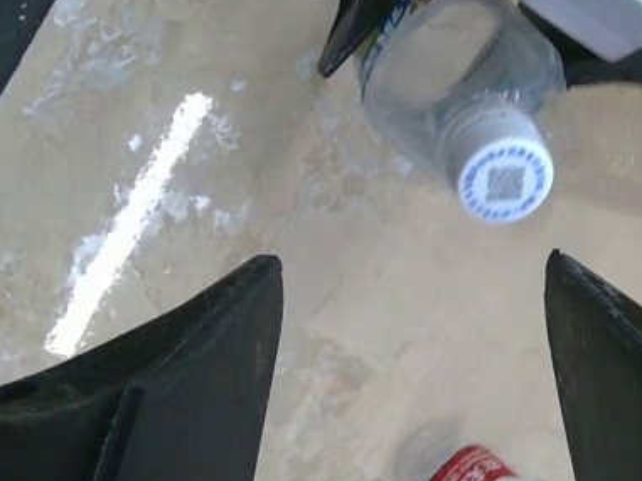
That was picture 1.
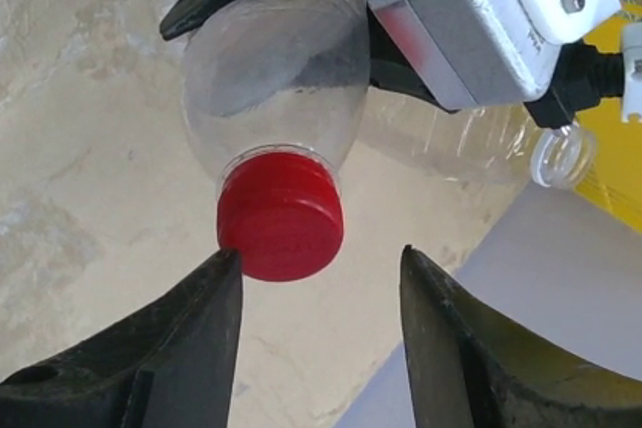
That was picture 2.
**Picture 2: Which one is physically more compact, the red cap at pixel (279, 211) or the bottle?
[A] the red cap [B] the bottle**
[A]

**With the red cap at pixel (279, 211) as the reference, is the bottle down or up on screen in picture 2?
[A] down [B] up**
[B]

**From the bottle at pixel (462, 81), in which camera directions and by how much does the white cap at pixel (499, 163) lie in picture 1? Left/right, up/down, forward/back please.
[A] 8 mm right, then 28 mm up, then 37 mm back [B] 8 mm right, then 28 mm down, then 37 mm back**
[B]

